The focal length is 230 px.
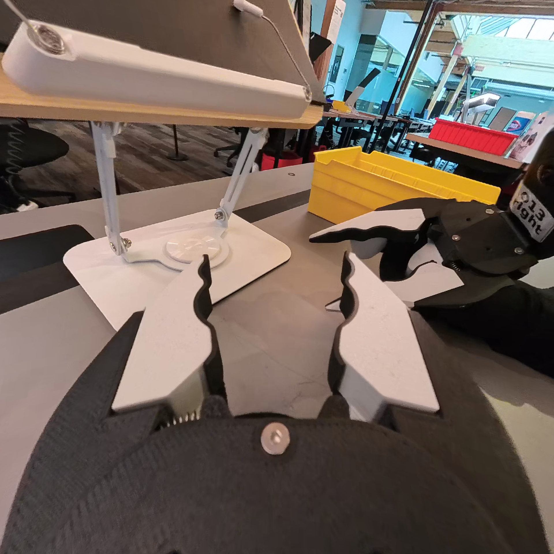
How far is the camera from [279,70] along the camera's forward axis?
22.4 cm

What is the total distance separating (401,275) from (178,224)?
0.956ft

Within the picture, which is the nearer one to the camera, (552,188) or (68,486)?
(68,486)

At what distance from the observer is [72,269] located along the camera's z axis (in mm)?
234

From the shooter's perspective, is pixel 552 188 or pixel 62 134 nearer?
pixel 552 188

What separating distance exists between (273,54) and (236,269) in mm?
216

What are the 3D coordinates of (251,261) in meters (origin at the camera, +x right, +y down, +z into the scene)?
(-0.032, -0.019, 0.293)

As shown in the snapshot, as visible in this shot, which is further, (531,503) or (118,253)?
(118,253)

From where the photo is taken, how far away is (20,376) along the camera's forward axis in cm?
15.8

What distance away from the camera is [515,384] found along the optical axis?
0.221 metres

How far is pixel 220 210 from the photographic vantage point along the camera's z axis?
0.330 metres

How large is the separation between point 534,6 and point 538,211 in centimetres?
849.5

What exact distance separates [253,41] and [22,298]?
0.306 metres

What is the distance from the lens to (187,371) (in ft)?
0.219

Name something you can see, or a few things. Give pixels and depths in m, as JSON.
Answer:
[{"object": "flat base plate", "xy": [144, 278], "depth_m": 0.241}, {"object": "wooden board overhead", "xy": [150, 110], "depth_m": 0.142}, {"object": "grey table", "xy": [269, 344], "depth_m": 0.210}, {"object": "yellow bin", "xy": [389, 185], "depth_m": 0.337}]

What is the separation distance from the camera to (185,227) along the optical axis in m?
0.327

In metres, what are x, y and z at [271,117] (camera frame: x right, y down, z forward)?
(-0.005, -0.145, 0.212)

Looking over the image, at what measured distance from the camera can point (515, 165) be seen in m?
1.203
